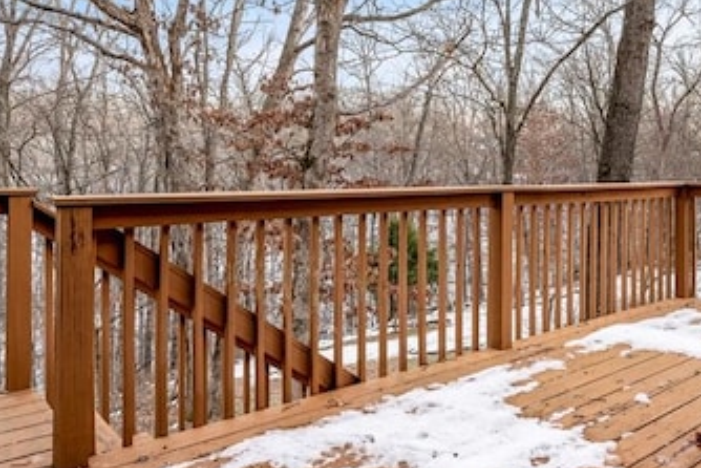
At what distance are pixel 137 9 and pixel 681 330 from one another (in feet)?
21.3

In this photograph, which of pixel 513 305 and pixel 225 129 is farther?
pixel 225 129

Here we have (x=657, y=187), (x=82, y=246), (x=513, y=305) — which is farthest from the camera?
(x=657, y=187)

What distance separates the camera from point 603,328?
13.5 feet

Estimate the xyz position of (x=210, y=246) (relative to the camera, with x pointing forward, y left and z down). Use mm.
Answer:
(10957, 2198, 161)

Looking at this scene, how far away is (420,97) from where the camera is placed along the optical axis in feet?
38.8

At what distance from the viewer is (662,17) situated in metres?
9.21

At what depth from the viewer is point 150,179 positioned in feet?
40.2

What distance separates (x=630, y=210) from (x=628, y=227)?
12 cm

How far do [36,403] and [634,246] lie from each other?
379 centimetres

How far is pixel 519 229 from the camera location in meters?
3.81

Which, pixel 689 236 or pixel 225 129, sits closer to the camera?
pixel 689 236

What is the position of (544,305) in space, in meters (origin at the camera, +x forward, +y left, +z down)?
(4.11, -1.25, 0.45)

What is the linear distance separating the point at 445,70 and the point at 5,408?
7.82 m

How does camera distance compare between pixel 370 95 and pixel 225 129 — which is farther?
pixel 370 95

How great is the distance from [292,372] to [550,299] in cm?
226

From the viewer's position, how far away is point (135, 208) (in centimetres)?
246

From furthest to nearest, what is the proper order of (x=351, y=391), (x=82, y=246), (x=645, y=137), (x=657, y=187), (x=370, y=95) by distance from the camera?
(x=645, y=137) → (x=370, y=95) → (x=657, y=187) → (x=351, y=391) → (x=82, y=246)

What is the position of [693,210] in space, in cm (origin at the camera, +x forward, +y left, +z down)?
(484, -270, -18)

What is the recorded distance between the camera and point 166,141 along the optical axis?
8.28 m

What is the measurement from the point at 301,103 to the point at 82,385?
260 inches

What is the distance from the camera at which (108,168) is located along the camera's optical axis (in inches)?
461

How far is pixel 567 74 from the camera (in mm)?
9960
